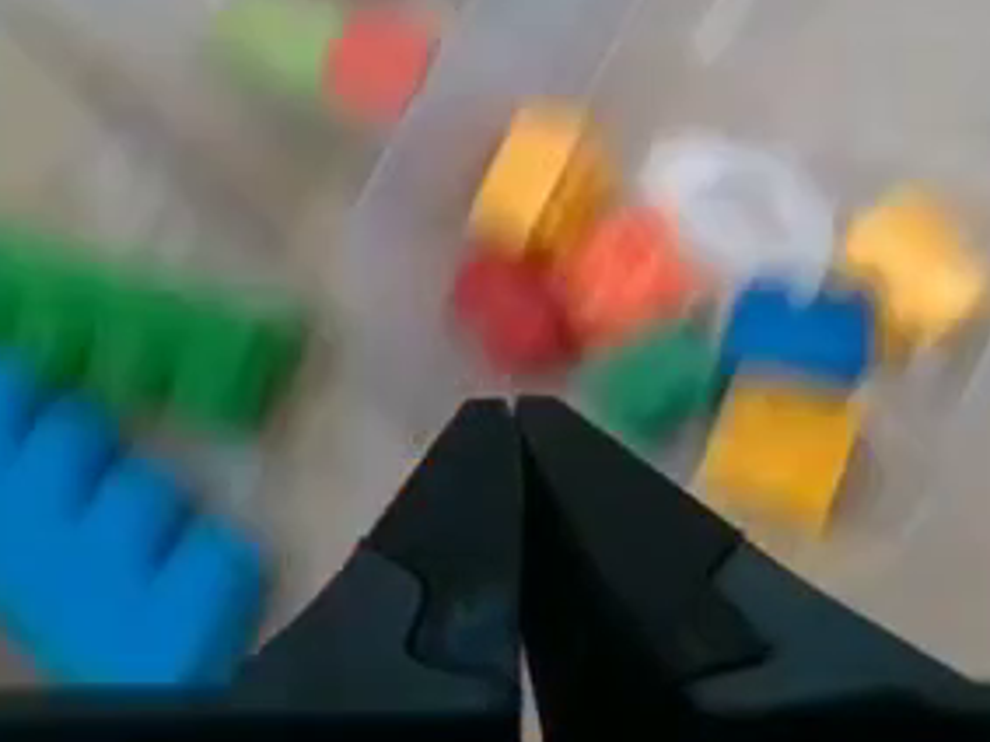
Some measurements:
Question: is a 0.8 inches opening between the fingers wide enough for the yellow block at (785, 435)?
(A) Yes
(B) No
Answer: B

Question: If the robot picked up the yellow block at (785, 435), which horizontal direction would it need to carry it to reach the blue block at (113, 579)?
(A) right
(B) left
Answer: B

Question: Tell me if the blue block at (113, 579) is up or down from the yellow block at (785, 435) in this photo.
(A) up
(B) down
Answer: B

